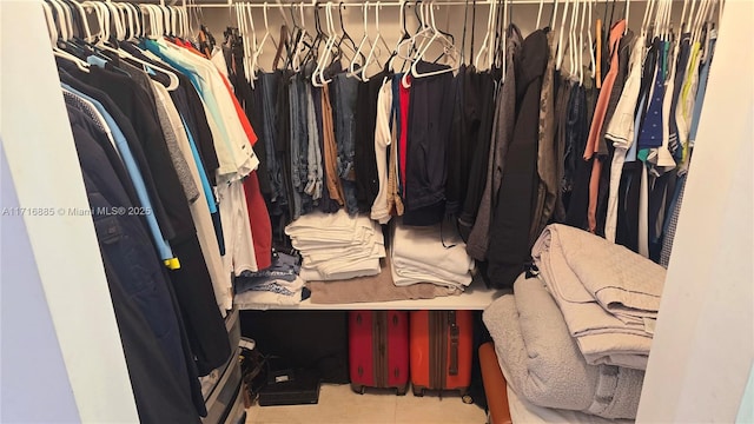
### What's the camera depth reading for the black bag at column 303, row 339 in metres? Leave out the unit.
2.89

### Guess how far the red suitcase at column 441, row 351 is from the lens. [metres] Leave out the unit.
2.75

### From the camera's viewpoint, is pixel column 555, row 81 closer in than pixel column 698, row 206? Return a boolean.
False

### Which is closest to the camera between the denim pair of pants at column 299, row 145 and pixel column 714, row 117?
pixel column 714, row 117

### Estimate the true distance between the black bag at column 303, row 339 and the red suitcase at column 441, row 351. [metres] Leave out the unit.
0.61

